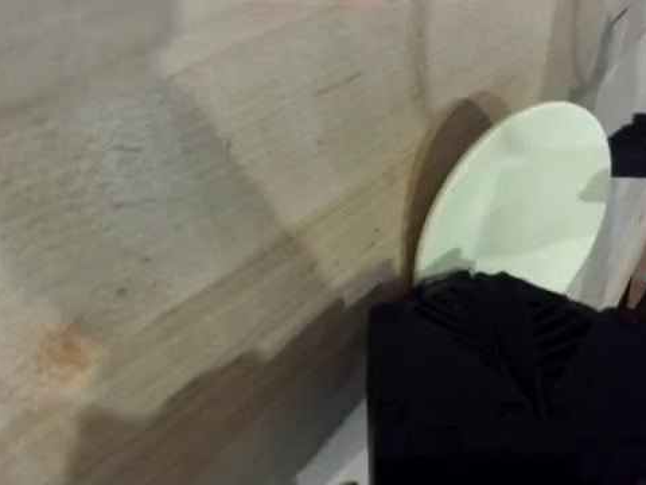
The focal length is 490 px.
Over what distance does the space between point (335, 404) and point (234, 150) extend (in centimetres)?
9.5

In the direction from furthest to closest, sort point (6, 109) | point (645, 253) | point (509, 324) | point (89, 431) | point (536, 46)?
point (645, 253) > point (536, 46) > point (509, 324) > point (89, 431) > point (6, 109)

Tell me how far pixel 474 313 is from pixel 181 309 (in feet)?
0.321

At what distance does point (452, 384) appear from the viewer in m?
0.131

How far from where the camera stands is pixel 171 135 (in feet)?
0.343

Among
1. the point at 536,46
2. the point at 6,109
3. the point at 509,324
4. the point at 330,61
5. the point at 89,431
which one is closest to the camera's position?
the point at 6,109

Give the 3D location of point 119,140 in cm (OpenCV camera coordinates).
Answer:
(-3.9, -1.9, 9.7)

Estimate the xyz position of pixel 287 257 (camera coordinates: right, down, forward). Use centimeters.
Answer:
(-1.0, 0.4, 13.6)

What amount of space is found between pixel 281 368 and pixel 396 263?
0.184 feet

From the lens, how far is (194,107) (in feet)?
0.352

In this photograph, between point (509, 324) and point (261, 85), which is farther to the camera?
point (509, 324)

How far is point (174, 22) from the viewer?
10.1cm

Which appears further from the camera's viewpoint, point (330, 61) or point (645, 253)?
point (645, 253)

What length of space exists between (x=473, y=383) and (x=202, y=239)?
80 millimetres

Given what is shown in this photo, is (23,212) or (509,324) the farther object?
(509,324)

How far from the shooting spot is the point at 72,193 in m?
0.092

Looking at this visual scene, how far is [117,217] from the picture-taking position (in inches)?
3.91

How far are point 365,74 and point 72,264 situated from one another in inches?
3.76

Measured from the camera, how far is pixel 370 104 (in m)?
0.151

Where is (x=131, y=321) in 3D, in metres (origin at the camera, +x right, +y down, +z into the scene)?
(-0.040, 0.017, 0.105)

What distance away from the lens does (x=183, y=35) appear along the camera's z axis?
102mm

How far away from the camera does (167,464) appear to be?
119mm

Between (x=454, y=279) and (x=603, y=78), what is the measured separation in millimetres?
261
